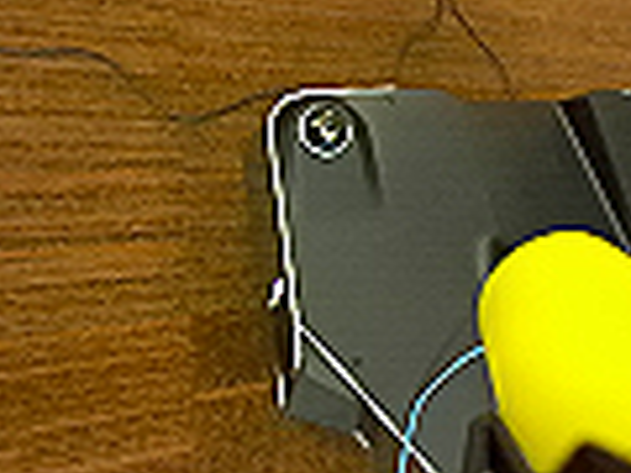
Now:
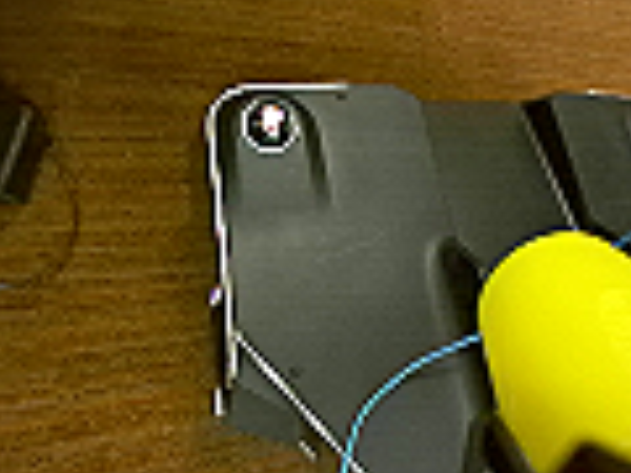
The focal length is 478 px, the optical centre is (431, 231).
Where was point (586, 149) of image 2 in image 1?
[624, 145]
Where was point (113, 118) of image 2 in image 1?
[168, 125]
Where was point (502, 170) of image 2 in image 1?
[542, 168]
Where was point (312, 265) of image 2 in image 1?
[369, 261]
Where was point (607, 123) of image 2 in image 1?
out of view
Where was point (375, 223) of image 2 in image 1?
[426, 221]
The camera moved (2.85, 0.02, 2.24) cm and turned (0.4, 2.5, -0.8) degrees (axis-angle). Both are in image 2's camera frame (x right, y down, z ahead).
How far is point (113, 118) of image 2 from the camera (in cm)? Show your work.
In image 1: (168, 125)
Lens distortion: small
Corrected for the turn = (168, 125) rotated by (-0.4, -2.5, 0.8) degrees = (142, 122)
Parallax in x = 142 − 113 = 29 px
Pixels from centre = 142 − 431 = -289 px
Depth = (focal length × move right − pixels from centre × move ahead) ÷ parallax = (478 × 2.85 − (-289) × 2.24) ÷ 29 = (1362.3 − (-647.36)) ÷ 29 = 2009.66 ÷ 29 = 69.3 cm
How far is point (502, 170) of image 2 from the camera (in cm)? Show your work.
In image 1: (542, 168)
Lens distortion: small
Corrected for the turn = (542, 168) rotated by (-0.4, -2.5, 0.8) degrees = (521, 173)
Parallax in x = 521 − 502 = 19 px
Pixels from centre = 521 − 431 = 90 px
Depth = (focal length × move right − pixels from centre × move ahead) ÷ parallax = (478 × 2.85 − 90 × 2.24) ÷ 19 = (1362.3 − 201.6) ÷ 19 = 1160.7 ÷ 19 = 61.1 cm
